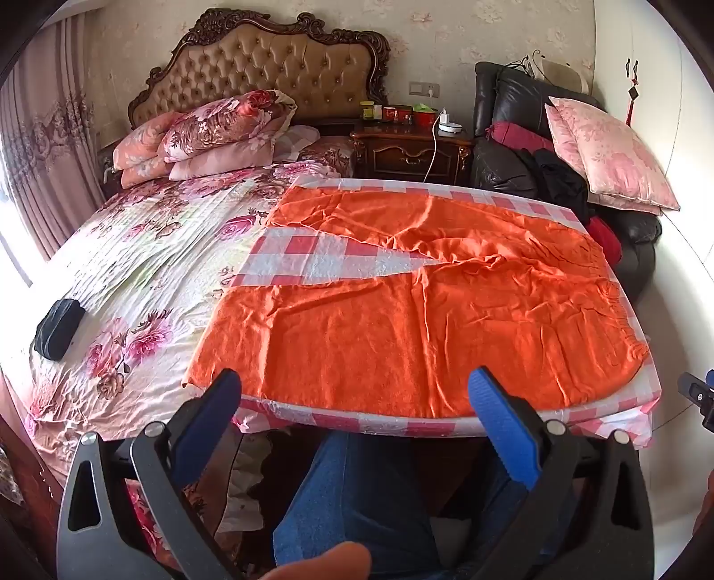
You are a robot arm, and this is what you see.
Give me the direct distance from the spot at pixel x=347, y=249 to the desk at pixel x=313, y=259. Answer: 6.4 cm.
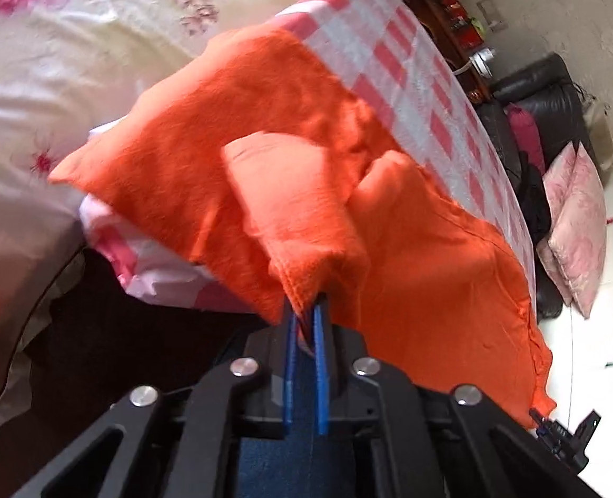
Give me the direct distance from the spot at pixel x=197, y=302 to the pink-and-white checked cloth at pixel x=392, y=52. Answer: 34.7 cm.
